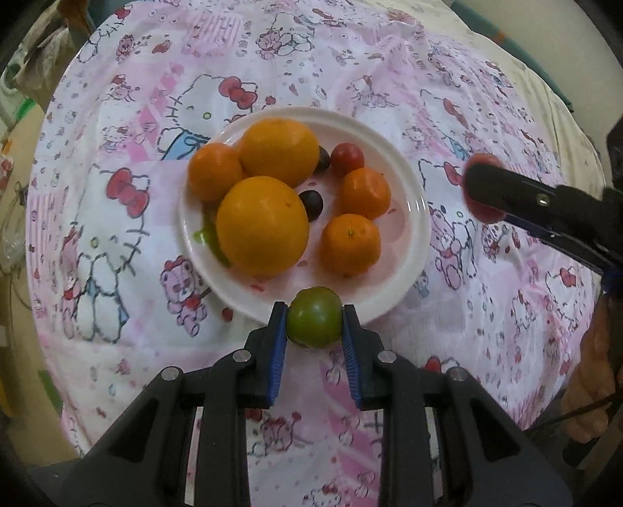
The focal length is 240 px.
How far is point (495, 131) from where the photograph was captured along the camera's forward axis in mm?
272

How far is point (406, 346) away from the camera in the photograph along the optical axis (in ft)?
0.563

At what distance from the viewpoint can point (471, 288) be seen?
205 mm

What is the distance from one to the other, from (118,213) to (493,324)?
0.354 meters

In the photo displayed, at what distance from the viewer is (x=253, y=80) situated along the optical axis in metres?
0.217

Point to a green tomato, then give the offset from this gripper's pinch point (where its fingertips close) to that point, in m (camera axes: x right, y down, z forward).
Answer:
(314,322), offset (0.001, -0.003, -0.026)

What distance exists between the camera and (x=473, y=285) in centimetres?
20.7

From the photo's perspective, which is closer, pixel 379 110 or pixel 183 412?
pixel 183 412

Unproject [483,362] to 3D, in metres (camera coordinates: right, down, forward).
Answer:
(0.163, 0.107, 0.169)

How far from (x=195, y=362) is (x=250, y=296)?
0.062 metres

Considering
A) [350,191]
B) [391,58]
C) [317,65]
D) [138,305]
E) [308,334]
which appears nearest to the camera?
[308,334]

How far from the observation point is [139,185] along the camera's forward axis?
0.484ft

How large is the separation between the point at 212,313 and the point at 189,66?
0.941 feet

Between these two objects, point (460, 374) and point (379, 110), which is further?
point (379, 110)

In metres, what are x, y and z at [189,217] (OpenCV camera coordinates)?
(-0.086, -0.023, 0.150)

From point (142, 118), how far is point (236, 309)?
0.203m

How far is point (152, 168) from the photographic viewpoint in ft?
0.515

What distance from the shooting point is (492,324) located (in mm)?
191
